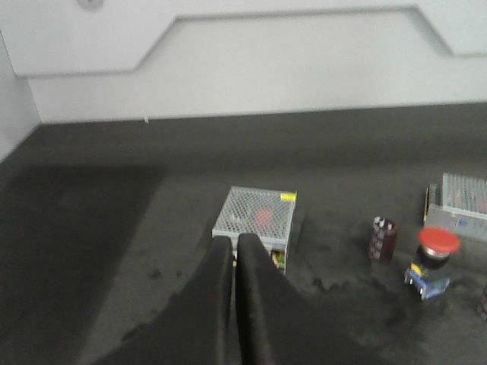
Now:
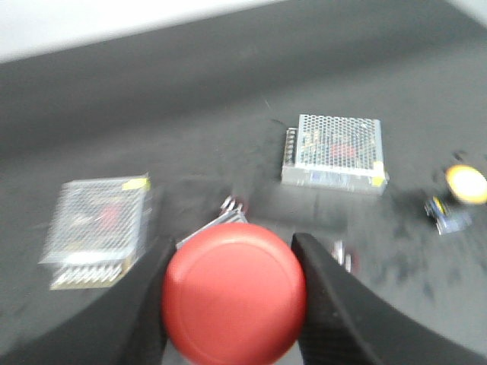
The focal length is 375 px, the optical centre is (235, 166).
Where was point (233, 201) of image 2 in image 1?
[382, 220]
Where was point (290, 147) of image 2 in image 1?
[433, 197]
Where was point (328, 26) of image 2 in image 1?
[460, 122]
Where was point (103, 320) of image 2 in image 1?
on the gripper
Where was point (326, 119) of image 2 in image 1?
[470, 178]
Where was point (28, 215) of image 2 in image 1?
[191, 212]
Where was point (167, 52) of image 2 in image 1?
[308, 125]
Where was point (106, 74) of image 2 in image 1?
[256, 133]
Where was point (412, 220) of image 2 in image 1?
out of view
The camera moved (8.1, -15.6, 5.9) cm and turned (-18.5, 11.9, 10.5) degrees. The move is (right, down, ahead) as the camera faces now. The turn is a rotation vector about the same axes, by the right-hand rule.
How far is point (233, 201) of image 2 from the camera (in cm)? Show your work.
Match in image 1: (382, 220)
Lens distortion: small
Without the rotation = (382, 220) rotated by (18.5, -11.9, -10.5) degrees = (295, 79)
Shift in y = 79 - 201 = -122 px
Pixels from centre = 79 - 166 = -87 px
Depth = (focal length · move down - pixels from centre · move ahead) / shift = (375 · (-15.6) - (-87) · 5.9) / (-122) = (-5850 - (-513.3)) / (-122) = -5336.7 / (-122) = 43.7 cm
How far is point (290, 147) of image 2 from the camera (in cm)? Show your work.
Match in image 1: (433, 197)
Lens distortion: small
Without the rotation = (433, 197) rotated by (18.5, -11.9, -10.5) degrees = (339, 48)
Shift in y = 48 - 147 = -99 px
Pixels from centre = 48 - 166 = -118 px
Depth = (focal length · move down - pixels from centre · move ahead) / shift = (375 · (-15.6) - (-118) · 5.9) / (-99) = (-5850 - (-696.2)) / (-99) = -5153.8 / (-99) = 52.1 cm
